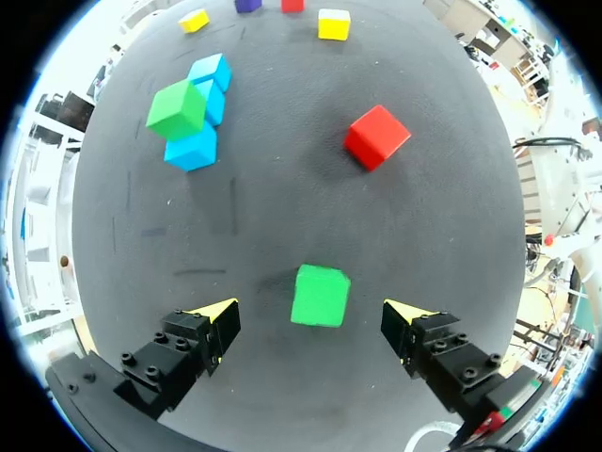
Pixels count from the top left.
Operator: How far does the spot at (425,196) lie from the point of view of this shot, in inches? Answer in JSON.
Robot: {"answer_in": 5.4}
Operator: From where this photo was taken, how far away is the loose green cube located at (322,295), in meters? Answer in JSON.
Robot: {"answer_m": 0.106}
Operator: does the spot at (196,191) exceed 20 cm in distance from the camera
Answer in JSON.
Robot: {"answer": false}
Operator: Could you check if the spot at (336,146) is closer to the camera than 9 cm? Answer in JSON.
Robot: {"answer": false}
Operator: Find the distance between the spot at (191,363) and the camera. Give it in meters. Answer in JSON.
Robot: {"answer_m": 0.049}
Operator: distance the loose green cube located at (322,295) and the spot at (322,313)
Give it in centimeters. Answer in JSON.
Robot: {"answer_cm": 1.1}
